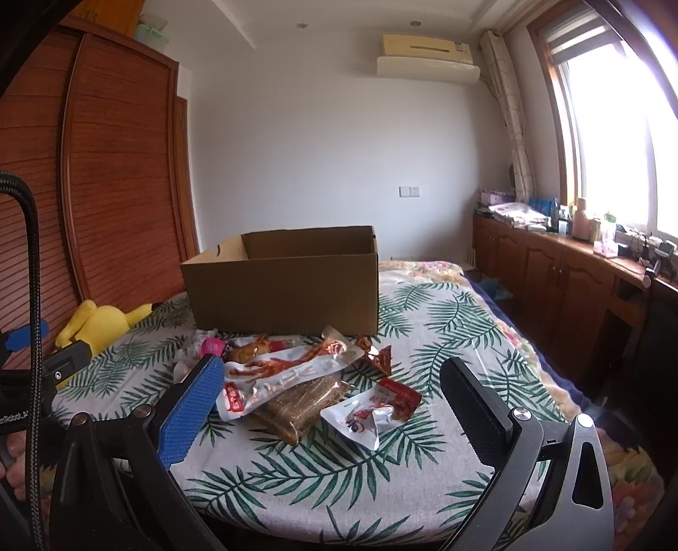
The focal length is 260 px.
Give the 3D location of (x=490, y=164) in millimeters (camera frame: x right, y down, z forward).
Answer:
(1407, -1030, 1837)

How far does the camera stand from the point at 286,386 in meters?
0.251

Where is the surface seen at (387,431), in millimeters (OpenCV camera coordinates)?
(52, 140, 212)

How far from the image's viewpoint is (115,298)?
2.529 ft

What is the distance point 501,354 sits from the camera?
284 millimetres

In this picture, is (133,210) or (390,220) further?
(390,220)

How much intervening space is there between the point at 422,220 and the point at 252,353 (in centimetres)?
207.6

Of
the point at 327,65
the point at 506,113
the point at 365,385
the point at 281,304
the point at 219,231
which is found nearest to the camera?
the point at 365,385

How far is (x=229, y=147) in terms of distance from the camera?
1.962 meters

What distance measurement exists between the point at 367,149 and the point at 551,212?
58.84 inches

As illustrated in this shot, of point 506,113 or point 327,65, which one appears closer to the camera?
point 506,113

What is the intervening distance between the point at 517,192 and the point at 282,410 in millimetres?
2158

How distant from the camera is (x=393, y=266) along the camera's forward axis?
1.421 metres

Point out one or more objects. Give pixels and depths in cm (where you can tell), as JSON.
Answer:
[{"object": "brown bar pack", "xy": [305, 401], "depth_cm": 23.3}, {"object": "small red-and-white packet", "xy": [375, 411], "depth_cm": 21.4}, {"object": "open cardboard box", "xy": [284, 293], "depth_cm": 35.8}, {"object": "yellow plush toy", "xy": [100, 322]}, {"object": "clear chicken-feet pack", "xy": [288, 371]}]

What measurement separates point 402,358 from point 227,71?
2.679 meters

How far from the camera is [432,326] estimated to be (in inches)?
14.85

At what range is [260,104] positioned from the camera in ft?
5.952

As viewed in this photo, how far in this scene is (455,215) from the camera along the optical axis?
2037 mm
